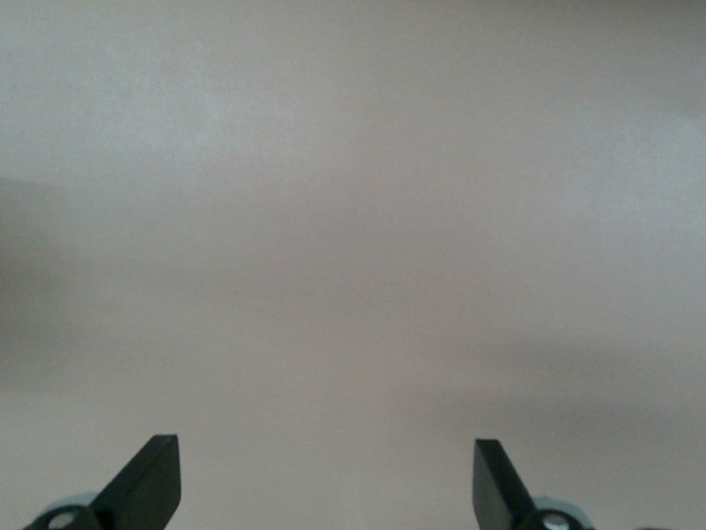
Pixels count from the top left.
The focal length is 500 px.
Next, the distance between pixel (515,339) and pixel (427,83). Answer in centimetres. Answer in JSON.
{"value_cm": 30.9}
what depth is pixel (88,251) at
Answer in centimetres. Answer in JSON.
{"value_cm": 59.5}
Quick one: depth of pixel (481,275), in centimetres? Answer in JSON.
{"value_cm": 57.4}
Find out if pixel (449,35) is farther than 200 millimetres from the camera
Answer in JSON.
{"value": true}
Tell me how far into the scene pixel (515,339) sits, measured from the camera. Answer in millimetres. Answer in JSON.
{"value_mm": 580}
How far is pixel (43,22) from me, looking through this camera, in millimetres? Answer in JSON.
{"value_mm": 567}
